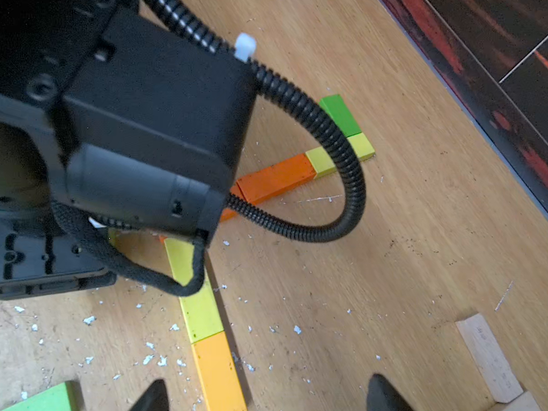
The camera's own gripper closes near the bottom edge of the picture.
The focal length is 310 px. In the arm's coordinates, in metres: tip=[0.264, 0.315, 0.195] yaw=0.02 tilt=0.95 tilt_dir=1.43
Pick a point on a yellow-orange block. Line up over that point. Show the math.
Yellow-orange block: pixel (220, 385)
Going straight down, the gripper lands at: (212, 387)
Offset right in the picture: about 0.006 m
Offset up in the picture: about 0.002 m
Picture right, in the arm's axes = (cos(yaw), sin(yaw)) = (cos(0.02), sin(0.02)) = (1.000, 0.020)
Picture up, in the arm's axes = (-sin(yaw), cos(yaw)) = (-0.020, 1.000)
Move = offset right * picture right + offset up * picture up = 0.006 * (1.000, 0.020) + 0.002 * (-0.020, 1.000) = (0.006, 0.002) m
Goal = tip + move = (0.264, 0.315) + (0.006, 0.002) = (0.270, 0.317) m
Distance to move = sqrt(0.006^2 + 0.002^2) = 0.006 m
Lined up before moving (within 0.02 m)? 0.006 < 0.02, so yes
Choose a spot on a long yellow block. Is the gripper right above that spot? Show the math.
Long yellow block: pixel (199, 305)
Going straight down, the gripper lands at: (212, 387)
Offset right in the picture: about -0.016 m
Offset up in the picture: about 0.059 m
Picture right, in the arm's axes = (cos(yaw), sin(yaw)) = (cos(0.02), sin(0.02)) = (1.000, 0.020)
Picture up, in the arm's axes = (-sin(yaw), cos(yaw)) = (-0.020, 1.000)
Move = offset right * picture right + offset up * picture up = -0.016 * (1.000, 0.020) + 0.059 * (-0.020, 1.000) = (-0.017, 0.059) m
Goal = tip + move = (0.264, 0.315) + (-0.017, 0.059) = (0.247, 0.374) m
Distance to move = sqrt((-0.017)^2 + 0.059^2) = 0.061 m
Lined up (within 0.02 m)? 0.061 >= 0.02, so no
